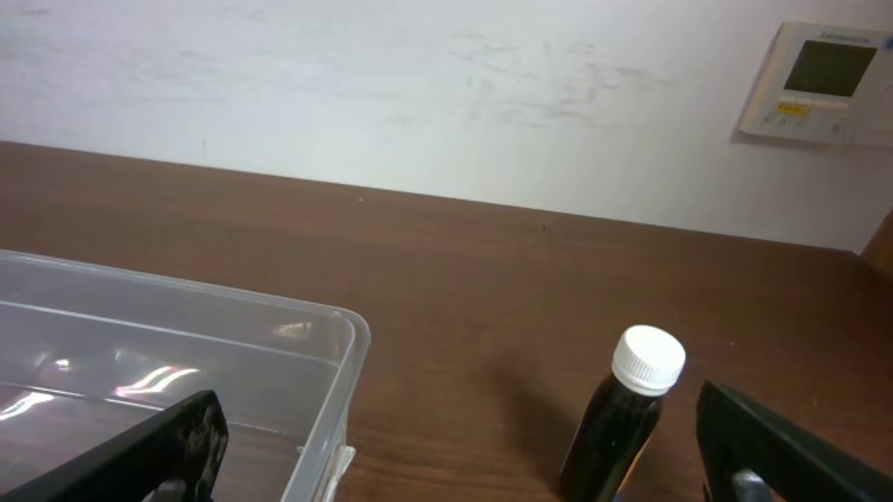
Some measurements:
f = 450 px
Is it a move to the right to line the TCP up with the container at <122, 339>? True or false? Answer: false
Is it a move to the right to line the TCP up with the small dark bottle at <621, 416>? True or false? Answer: true
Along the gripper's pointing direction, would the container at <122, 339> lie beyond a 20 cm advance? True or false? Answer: false
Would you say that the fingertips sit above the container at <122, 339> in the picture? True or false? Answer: false
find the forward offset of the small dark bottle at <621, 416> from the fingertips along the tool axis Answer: approximately 3.7 in
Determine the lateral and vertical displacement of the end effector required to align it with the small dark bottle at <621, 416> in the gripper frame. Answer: right 3.4 in and down 3.7 in
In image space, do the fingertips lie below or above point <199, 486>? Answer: above
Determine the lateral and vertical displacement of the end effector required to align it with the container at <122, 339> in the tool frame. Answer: left 7.4 in and down 3.4 in
